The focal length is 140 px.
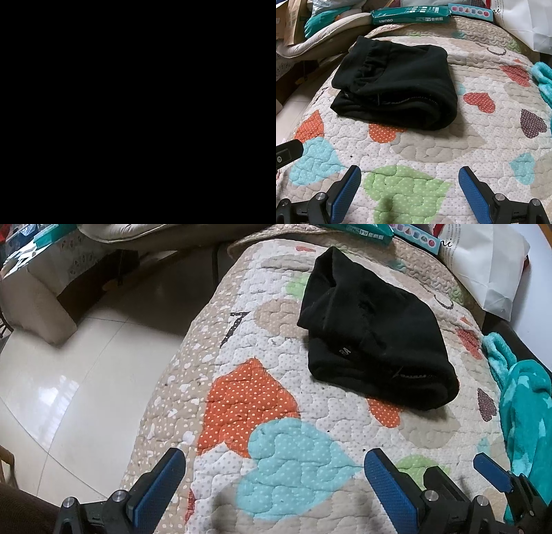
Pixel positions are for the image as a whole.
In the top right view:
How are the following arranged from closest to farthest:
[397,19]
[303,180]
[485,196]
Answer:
[485,196]
[303,180]
[397,19]

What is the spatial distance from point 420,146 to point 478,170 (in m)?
0.08

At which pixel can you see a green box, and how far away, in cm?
(412, 14), 46.8 cm

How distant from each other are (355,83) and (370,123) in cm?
6.4

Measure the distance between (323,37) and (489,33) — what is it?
2.290 feet

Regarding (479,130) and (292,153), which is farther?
(479,130)

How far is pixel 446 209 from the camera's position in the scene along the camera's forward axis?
0.12 meters

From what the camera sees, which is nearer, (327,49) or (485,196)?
(485,196)

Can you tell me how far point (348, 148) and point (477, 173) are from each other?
174 millimetres

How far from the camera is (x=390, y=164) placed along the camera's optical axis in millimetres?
162

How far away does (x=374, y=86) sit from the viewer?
0.18 meters

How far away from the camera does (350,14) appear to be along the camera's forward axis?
1.885ft

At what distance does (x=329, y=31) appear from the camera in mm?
453

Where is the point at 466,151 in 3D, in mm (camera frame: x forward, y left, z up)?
(177, -72, -52)

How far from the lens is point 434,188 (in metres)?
0.14

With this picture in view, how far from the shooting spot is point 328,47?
0.50 metres

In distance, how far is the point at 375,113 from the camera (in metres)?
0.20

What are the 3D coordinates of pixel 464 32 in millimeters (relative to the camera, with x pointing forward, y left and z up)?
(487, -204, 330)
